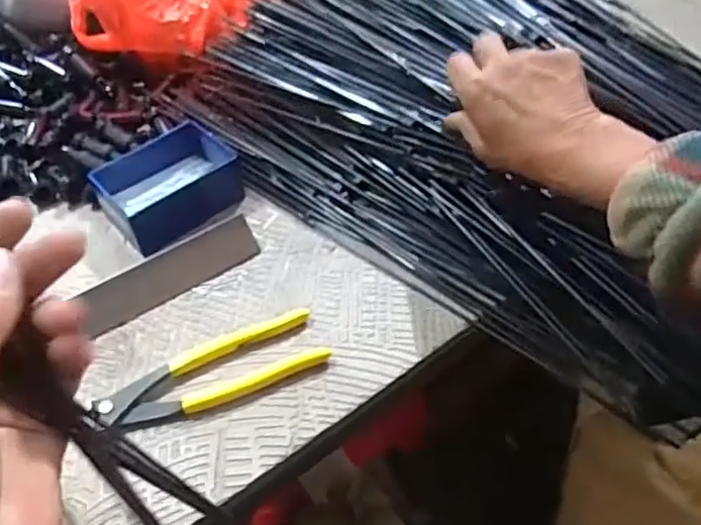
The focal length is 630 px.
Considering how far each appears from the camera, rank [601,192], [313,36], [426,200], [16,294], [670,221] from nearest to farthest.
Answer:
[16,294], [670,221], [601,192], [426,200], [313,36]

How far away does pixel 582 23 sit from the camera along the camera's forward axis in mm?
612

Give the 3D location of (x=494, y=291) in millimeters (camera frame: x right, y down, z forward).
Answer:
(105, 21, 473)

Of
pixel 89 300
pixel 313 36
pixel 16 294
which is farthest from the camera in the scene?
pixel 313 36

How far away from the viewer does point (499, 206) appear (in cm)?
48.7

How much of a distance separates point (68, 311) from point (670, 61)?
57.9 cm

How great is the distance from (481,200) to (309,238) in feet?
0.462

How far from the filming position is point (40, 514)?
186mm

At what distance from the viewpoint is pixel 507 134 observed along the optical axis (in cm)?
41.5

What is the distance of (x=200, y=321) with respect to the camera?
46.9 cm

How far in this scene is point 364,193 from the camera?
538 mm

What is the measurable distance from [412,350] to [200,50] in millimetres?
359

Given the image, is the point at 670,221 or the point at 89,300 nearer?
the point at 670,221

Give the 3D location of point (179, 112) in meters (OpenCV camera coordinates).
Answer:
(-0.170, -0.149, 0.618)

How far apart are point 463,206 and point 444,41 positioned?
5.89 inches

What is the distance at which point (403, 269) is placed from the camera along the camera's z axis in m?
0.499

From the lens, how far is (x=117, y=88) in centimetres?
66.5

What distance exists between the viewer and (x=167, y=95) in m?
0.650

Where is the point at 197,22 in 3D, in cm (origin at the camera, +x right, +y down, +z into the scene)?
(-14.6, -22.9, 59.6)

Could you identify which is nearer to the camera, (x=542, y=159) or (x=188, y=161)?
(x=542, y=159)

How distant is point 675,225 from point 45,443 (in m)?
0.303

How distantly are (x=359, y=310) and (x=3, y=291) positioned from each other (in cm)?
30.2

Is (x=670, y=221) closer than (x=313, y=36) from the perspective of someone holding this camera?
Yes
